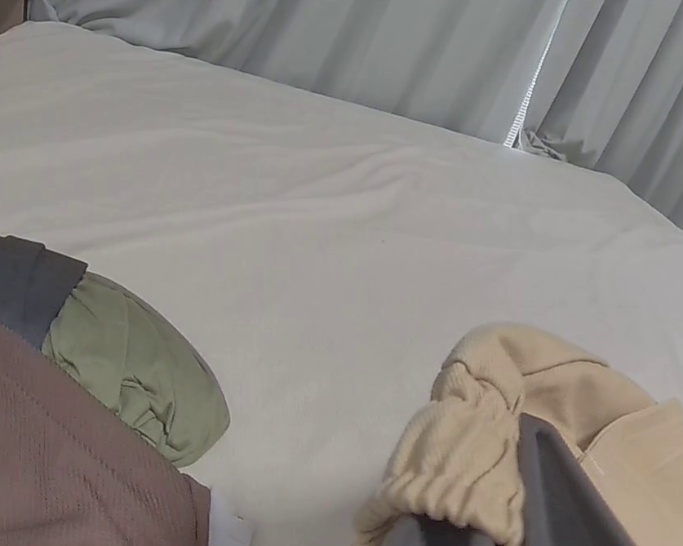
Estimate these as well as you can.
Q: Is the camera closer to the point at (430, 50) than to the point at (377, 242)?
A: no
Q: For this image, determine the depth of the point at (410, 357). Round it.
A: 0.39m
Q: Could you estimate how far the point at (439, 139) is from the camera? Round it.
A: 1.06m
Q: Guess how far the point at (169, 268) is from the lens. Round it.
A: 0.41m
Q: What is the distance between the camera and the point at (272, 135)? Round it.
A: 0.75m
